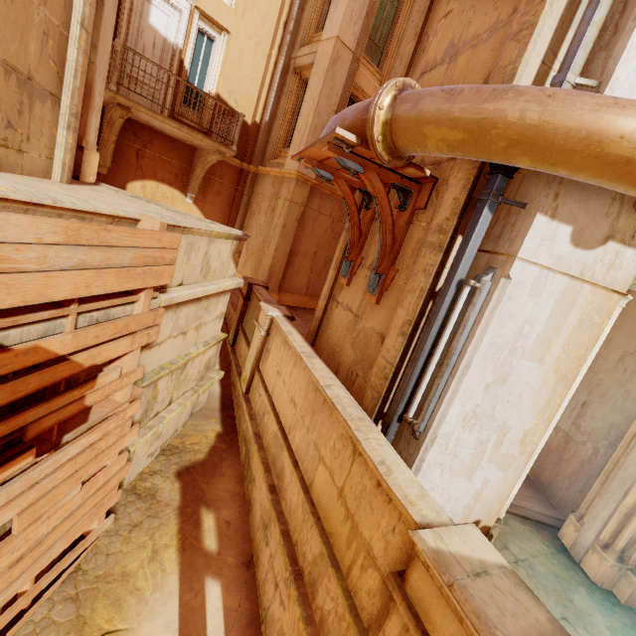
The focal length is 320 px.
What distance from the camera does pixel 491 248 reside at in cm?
297

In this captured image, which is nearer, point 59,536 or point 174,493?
point 59,536

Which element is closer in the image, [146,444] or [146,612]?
[146,612]

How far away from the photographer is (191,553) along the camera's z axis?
4418mm

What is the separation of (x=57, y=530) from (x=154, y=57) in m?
12.1

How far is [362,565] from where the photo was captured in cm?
268

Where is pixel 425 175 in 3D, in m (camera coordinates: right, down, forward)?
(1.15, -1.52, 3.39)

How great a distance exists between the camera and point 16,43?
9.57 ft

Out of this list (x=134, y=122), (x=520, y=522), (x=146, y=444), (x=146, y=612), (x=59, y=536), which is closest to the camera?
(x=59, y=536)

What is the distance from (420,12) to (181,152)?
9029 millimetres

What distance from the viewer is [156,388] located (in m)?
4.75

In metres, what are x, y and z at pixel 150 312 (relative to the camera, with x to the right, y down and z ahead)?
(-1.86, -0.06, 3.53)

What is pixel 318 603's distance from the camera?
10.1 ft

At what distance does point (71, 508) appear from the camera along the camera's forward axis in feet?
11.1

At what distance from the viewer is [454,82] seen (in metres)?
3.66

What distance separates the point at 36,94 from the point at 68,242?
2454 mm

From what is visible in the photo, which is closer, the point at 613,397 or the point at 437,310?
the point at 437,310

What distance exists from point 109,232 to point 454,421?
349 centimetres

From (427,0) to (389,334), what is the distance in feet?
16.1

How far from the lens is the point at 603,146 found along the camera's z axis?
82.6 inches

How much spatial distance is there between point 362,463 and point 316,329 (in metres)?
3.00

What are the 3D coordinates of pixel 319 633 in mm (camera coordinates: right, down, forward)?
(14, 2947, 2971)

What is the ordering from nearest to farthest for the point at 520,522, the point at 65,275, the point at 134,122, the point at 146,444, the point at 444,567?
the point at 444,567 → the point at 65,275 → the point at 520,522 → the point at 146,444 → the point at 134,122
